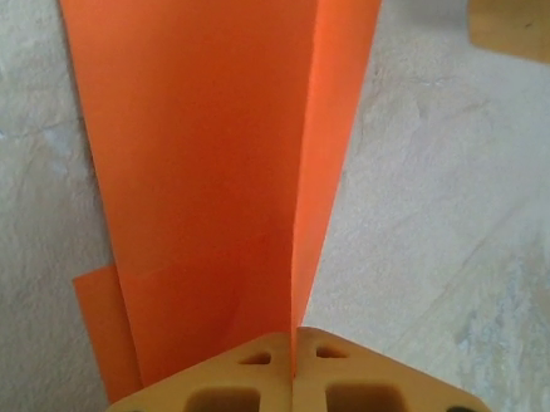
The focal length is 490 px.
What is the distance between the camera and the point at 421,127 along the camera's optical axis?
0.16 metres

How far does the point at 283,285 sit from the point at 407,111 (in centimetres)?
7.6

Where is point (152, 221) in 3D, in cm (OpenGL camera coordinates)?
(-2.3, -0.3, -9.4)

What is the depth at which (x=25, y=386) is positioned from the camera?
81 mm

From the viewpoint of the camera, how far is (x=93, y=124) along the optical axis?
88mm

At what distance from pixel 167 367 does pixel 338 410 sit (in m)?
0.04

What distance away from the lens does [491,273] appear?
18.3 centimetres

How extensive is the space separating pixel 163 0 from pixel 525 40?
0.10m

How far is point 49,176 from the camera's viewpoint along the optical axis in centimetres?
8.4

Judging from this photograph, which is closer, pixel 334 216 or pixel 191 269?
pixel 191 269

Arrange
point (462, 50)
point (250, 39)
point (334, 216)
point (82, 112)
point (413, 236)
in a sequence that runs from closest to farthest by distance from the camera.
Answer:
point (82, 112) → point (250, 39) → point (334, 216) → point (413, 236) → point (462, 50)

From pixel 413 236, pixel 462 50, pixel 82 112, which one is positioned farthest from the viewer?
pixel 462 50

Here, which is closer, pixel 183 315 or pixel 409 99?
pixel 183 315

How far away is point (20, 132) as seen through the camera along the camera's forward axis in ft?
0.27

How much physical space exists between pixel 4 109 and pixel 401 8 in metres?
0.12

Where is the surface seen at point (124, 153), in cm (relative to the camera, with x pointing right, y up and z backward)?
(-2.8, 1.0, -9.2)

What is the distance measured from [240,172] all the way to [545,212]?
0.567 ft

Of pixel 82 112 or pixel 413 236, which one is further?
pixel 413 236

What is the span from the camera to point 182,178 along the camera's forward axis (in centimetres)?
9.8

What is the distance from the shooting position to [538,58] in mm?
138

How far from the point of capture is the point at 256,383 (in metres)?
0.07

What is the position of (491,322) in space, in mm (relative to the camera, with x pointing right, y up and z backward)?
(80, -43, -182)

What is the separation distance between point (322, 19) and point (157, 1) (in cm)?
4.7
